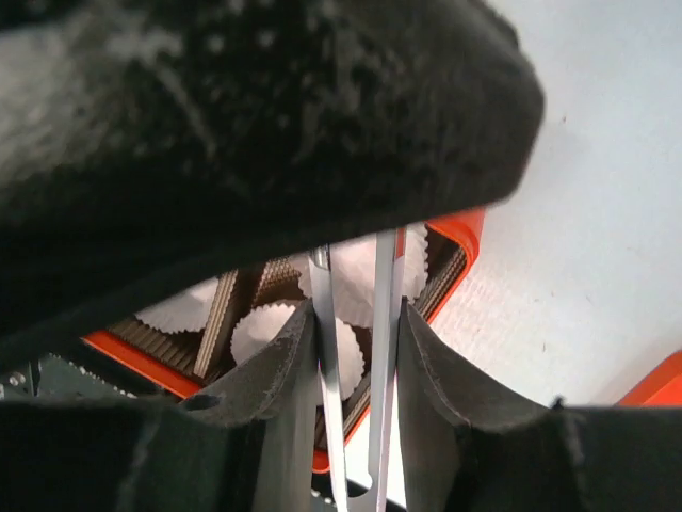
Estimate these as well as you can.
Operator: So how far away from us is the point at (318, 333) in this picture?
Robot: About 13.0 cm.
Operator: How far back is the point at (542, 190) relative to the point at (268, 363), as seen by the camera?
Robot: About 13.2 cm.
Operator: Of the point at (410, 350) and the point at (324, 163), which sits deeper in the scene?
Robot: The point at (410, 350).
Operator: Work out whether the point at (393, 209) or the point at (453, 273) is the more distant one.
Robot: The point at (453, 273).
